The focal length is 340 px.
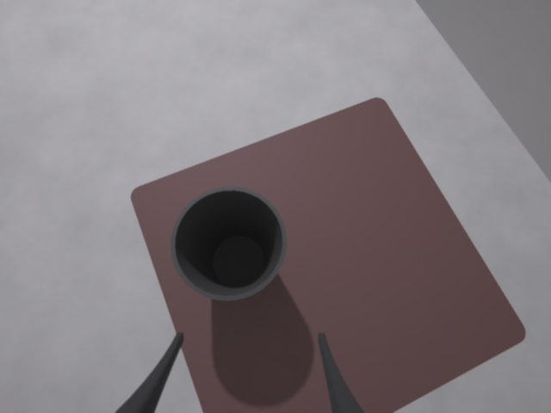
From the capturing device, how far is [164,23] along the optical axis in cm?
40.6

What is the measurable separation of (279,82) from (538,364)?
0.38m

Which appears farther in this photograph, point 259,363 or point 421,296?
point 421,296

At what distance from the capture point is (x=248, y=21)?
412 mm

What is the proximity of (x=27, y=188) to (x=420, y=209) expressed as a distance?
15.84 inches

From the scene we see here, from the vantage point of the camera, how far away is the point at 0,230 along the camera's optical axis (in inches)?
12.79

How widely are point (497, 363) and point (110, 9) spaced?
1.860 ft

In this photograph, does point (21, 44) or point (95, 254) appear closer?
point (95, 254)

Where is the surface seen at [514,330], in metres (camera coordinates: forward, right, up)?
(0.316, 0.225, -0.117)

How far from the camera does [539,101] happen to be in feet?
4.09

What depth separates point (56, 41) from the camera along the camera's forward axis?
0.39 m

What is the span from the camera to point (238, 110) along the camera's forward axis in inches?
14.75

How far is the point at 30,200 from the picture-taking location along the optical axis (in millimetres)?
335

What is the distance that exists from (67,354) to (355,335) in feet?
0.84

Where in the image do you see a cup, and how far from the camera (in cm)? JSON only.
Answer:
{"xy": [228, 243], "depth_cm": 32.5}

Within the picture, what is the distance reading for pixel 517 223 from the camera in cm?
34.8

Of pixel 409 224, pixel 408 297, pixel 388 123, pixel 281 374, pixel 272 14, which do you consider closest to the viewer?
pixel 281 374

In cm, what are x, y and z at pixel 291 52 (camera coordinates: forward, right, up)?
(40.1, 1.9, 18.4)
